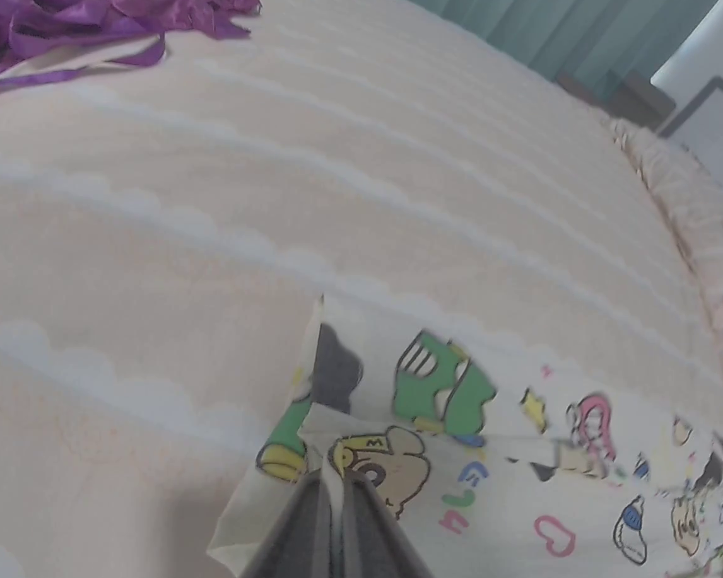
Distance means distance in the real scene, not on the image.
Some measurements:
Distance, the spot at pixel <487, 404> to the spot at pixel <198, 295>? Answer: 12 centimetres
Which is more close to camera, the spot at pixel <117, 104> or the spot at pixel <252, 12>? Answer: the spot at pixel <117, 104>
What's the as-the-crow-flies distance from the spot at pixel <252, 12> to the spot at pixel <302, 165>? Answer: 31 centimetres
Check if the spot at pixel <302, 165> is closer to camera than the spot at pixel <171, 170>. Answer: no
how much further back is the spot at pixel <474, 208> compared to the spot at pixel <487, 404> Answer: 11 centimetres
